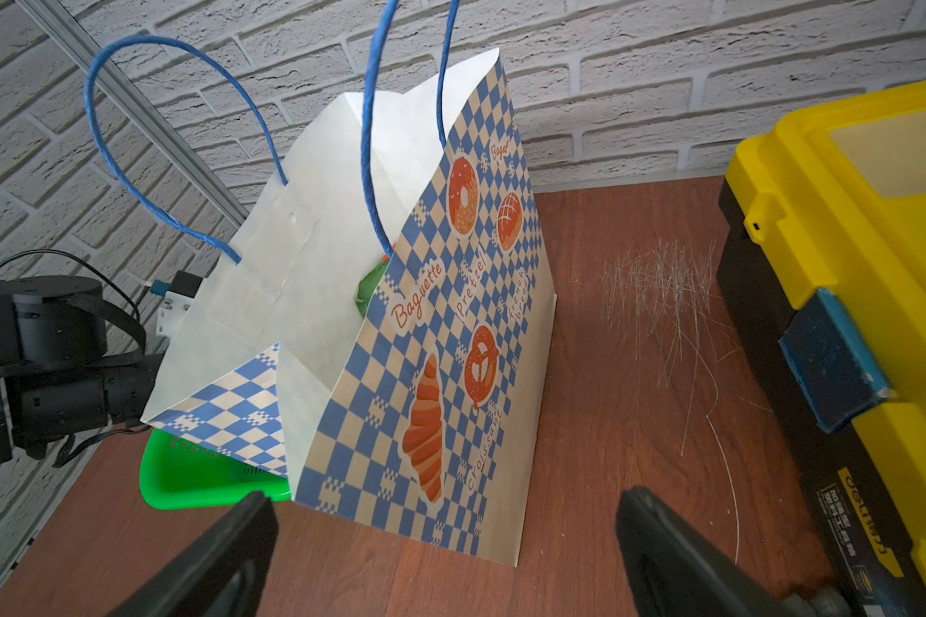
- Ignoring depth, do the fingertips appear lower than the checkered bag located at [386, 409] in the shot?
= yes
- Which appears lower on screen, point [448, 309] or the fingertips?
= the fingertips
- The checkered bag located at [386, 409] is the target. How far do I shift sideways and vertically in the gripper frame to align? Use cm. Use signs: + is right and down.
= (-3.0, 2.3)
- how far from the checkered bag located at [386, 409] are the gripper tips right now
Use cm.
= 7.4
